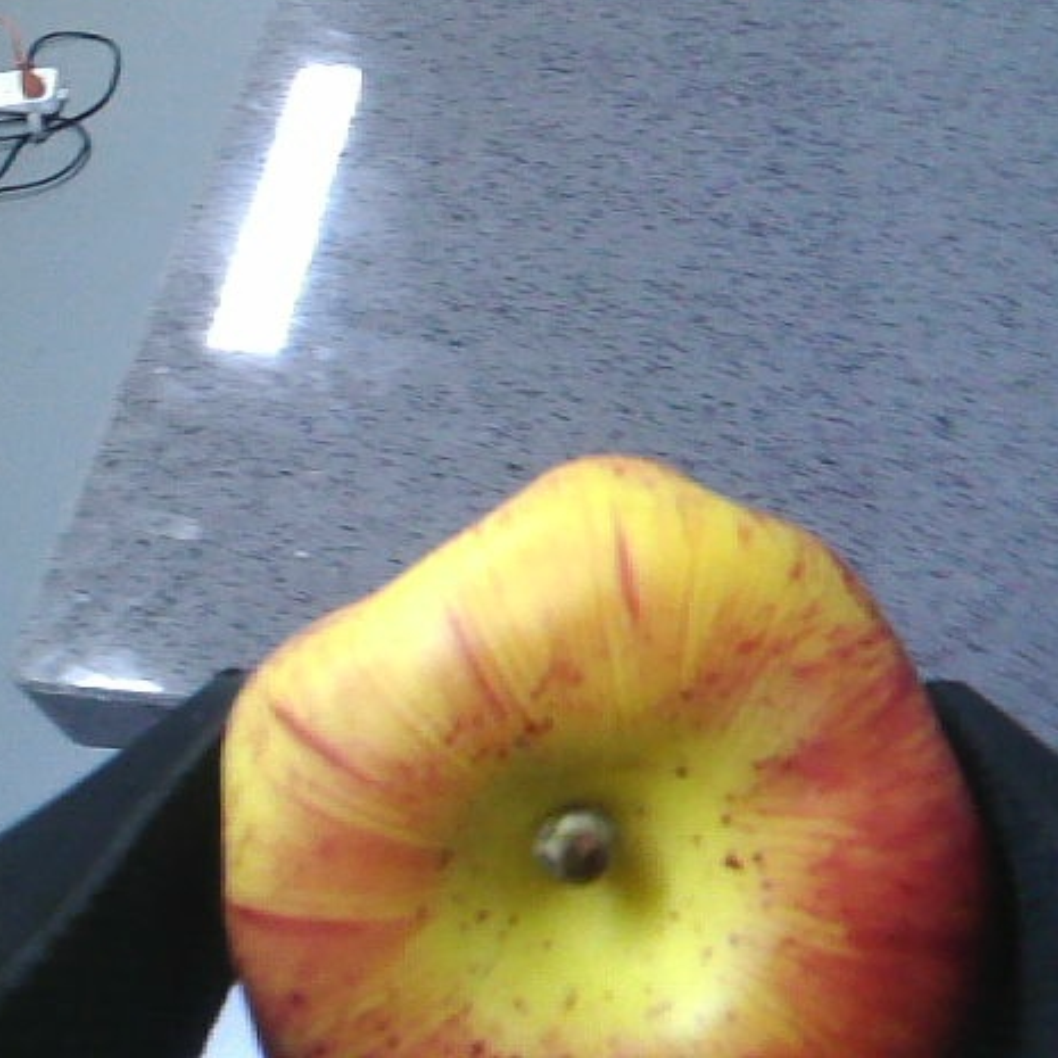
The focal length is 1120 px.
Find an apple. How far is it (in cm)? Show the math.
Location: (610, 786)
Edge pixels: (224, 757), (952, 757)
Span in pixels = 952 - 224 = 728 px
Physical span ≈ 6.0 cm
Depth = focal length * physical span / span in pixels = 1120 * 6.0 / 728 = 9.2 cm
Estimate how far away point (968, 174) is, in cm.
41.8
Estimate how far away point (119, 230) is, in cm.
160.8
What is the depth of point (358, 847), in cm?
8.5
